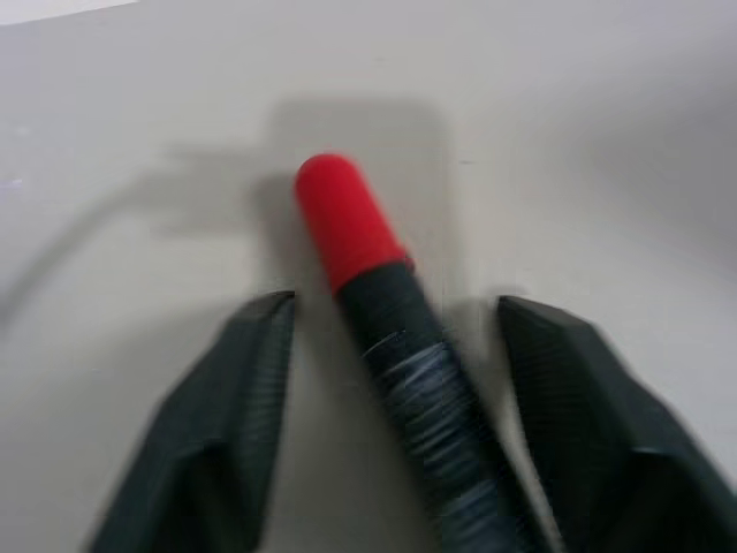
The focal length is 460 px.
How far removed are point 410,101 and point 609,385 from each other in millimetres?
94

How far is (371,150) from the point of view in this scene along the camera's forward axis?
0.122 metres

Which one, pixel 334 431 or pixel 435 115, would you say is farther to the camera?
pixel 435 115

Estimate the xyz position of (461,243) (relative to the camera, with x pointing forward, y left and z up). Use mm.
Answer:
(109, -22, 8)

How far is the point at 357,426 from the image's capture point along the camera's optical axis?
0.089m

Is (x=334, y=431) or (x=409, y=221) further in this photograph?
(x=409, y=221)

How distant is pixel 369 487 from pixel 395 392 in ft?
0.059

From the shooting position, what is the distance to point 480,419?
0.081 m

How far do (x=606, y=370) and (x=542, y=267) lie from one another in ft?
0.136

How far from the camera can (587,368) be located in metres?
0.068

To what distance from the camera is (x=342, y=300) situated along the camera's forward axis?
0.306 ft

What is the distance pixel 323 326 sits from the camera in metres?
0.101

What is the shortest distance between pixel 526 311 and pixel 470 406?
0.86 inches

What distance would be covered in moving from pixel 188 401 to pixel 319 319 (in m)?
0.040

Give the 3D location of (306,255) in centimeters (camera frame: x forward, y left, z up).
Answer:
(10.9, 1.5, 0.6)

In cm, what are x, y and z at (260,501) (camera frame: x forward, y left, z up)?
(6.9, 1.6, -3.4)

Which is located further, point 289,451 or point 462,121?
point 462,121

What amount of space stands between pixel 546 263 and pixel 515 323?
22mm

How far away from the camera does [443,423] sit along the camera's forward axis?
8.0cm

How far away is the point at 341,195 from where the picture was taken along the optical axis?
0.331 feet

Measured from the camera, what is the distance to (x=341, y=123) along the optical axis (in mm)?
126
